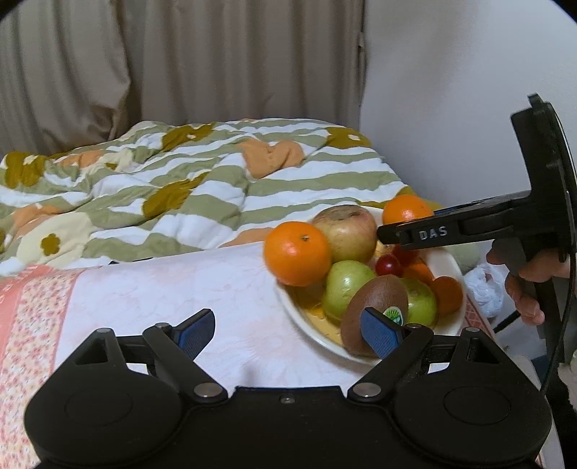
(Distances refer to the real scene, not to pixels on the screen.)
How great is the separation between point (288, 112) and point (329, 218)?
1.239 m

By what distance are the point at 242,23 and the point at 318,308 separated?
1246 millimetres

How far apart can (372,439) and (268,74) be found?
139.0 centimetres

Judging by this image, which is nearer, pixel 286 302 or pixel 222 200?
pixel 286 302

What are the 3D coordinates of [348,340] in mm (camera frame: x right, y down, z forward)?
(43, 63, 181)

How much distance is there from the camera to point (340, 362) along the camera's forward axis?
0.221 m

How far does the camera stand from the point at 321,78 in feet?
3.827

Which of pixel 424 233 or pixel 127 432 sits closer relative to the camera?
pixel 127 432

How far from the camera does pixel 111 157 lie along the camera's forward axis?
82.8 cm

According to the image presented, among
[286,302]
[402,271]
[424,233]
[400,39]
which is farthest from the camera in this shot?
[400,39]

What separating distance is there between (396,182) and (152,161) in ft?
2.747

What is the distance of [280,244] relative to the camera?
8.49 inches

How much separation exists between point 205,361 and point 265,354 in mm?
54

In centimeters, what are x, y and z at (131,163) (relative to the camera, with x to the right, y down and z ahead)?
(-57.9, -32.4, 83.5)

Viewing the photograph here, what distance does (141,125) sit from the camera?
40.35 inches

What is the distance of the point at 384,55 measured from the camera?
2.838 feet

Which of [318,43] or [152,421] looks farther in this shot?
[318,43]

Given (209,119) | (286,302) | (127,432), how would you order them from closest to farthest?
(127,432) < (286,302) < (209,119)

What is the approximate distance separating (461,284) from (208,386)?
0.271 meters

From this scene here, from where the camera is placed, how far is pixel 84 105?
0.853 metres

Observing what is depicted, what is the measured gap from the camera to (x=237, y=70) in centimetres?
104.6

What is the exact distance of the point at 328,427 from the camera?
0.162 ft

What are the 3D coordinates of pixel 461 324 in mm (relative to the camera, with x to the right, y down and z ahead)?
(160, 67, 206)
